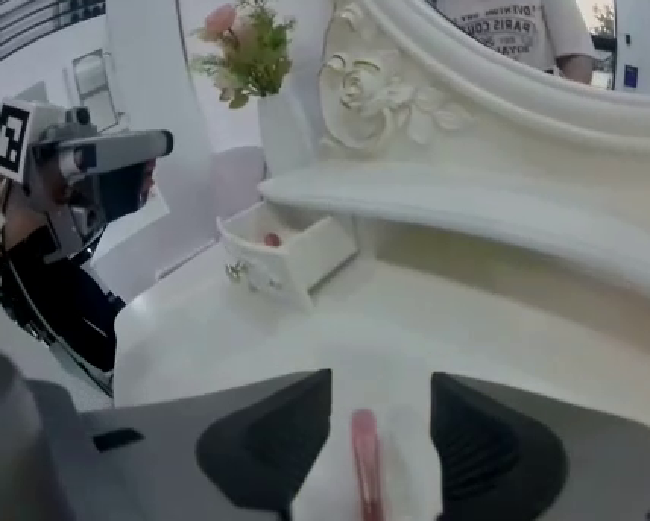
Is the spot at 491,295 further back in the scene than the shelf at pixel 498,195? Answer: Yes.
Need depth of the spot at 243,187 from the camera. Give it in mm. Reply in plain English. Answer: The estimated depth of the spot at 243,187 from the camera is 642 millimetres.
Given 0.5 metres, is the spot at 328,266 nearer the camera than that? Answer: Yes.
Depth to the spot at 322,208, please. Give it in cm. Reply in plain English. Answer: In this image, the depth of the spot at 322,208 is roughly 22.0 centimetres.
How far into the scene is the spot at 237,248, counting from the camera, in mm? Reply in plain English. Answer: The spot at 237,248 sits 226 millimetres from the camera.
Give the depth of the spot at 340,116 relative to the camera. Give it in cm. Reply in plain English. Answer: The z-distance from the camera to the spot at 340,116 is 29.1 centimetres.
